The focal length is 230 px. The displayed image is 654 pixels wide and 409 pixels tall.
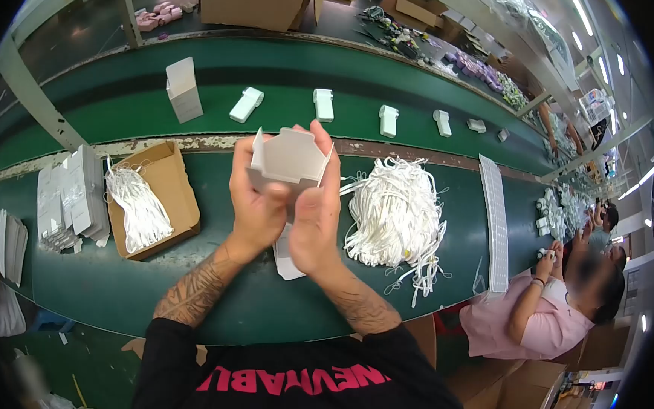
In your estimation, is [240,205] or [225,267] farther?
[225,267]

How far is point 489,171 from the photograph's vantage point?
0.689 metres

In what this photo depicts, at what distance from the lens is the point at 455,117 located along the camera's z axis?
0.746 meters

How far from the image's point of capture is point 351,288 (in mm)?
283

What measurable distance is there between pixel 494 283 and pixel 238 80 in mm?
989

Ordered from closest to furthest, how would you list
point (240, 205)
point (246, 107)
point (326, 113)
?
point (240, 205) → point (246, 107) → point (326, 113)

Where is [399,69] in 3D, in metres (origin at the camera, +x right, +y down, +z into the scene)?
(0.279, -0.507, 0.737)

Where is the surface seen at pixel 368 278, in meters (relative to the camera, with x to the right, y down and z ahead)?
(0.090, 0.156, 0.472)

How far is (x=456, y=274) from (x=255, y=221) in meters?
0.553

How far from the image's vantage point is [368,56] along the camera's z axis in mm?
708

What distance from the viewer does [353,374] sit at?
250mm

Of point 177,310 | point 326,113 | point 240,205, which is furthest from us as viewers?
point 326,113

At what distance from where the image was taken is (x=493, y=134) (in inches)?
33.16

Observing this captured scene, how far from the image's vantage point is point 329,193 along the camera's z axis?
0.224 metres

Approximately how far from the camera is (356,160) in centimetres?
53.5

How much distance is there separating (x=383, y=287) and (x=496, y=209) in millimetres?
517

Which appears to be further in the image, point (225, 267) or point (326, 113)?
point (326, 113)

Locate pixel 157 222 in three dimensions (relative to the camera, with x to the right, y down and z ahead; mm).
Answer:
(-328, 34, 362)

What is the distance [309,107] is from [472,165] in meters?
0.570

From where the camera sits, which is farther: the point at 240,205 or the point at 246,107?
the point at 246,107

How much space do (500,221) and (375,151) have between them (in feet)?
1.722

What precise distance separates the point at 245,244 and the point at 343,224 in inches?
10.57

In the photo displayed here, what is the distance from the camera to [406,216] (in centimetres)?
45.7
